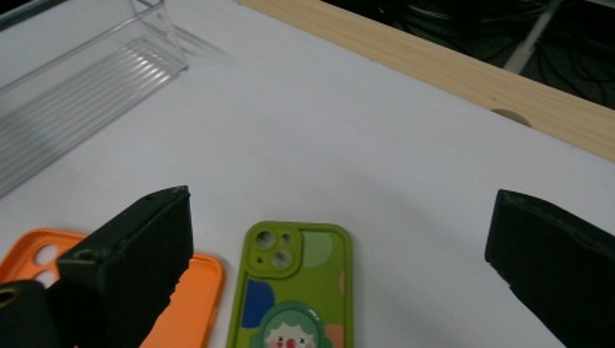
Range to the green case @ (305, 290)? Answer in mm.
201mm

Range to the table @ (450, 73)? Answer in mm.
354mm

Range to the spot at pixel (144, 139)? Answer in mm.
290mm

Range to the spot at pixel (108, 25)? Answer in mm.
405mm

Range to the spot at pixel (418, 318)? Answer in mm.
199mm

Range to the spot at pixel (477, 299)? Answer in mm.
203mm

